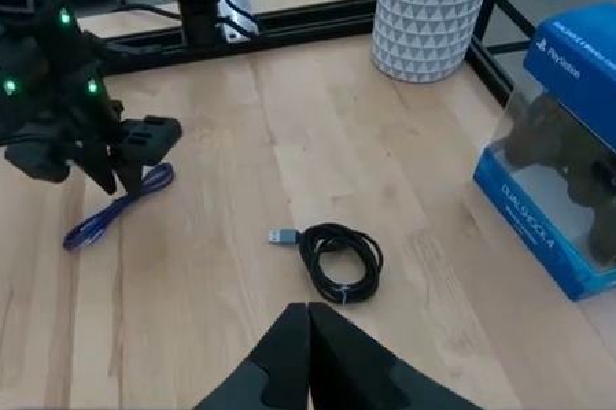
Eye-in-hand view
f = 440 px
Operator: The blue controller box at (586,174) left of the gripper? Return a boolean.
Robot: False
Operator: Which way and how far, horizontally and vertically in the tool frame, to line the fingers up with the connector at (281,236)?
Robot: Right: 12mm, down: 100mm
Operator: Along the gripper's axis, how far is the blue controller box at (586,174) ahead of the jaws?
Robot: 263mm
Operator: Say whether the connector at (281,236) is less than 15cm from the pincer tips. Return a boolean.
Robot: False
